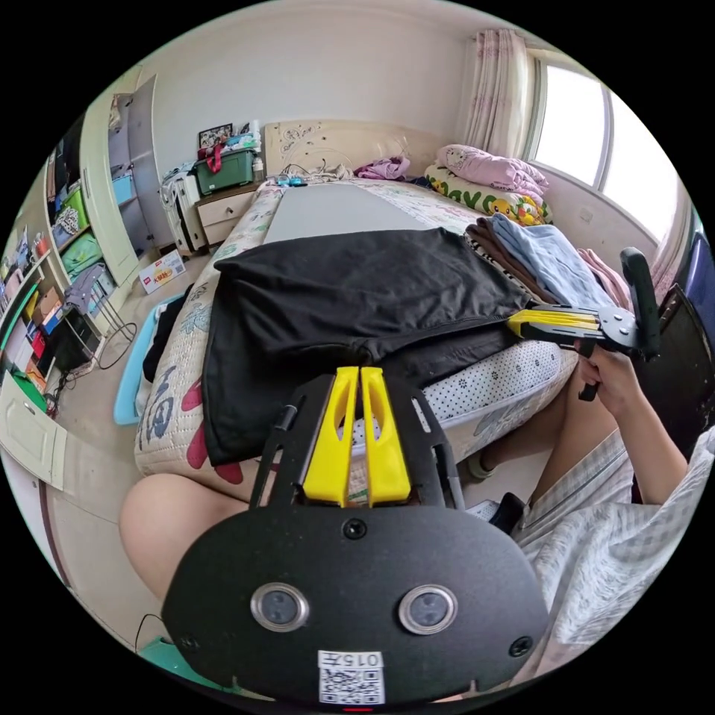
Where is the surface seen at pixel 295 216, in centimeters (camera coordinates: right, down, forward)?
(-18.8, -42.5, 53.4)

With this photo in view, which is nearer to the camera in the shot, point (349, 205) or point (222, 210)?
point (349, 205)

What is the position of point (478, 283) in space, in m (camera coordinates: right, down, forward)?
(0.202, -0.127, 0.307)

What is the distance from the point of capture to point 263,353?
0.194 meters

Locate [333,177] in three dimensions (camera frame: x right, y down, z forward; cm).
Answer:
(-18.8, -135.7, 123.7)

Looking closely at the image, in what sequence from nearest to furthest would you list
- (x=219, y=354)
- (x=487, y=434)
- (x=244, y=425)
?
(x=244, y=425) → (x=219, y=354) → (x=487, y=434)

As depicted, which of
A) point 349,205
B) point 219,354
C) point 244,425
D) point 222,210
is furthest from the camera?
point 222,210

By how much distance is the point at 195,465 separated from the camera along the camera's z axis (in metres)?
0.141

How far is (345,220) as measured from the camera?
1.638 ft

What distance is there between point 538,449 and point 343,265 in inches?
22.44

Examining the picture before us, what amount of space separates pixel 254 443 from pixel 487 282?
0.407 m

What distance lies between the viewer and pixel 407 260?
31.9 centimetres

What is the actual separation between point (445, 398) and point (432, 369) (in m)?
0.033

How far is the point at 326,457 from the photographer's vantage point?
2.74 inches

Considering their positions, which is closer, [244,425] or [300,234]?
[244,425]

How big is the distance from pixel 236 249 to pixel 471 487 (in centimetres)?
93.4

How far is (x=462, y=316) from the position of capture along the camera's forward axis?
9.78 inches

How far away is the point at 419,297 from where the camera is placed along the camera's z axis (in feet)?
0.860

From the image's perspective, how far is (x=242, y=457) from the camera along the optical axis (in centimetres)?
14.3

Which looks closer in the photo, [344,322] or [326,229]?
[344,322]

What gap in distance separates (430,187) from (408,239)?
1.535 m

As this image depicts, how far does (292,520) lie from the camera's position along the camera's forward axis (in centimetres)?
4.5

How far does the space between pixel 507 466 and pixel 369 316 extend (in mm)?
748
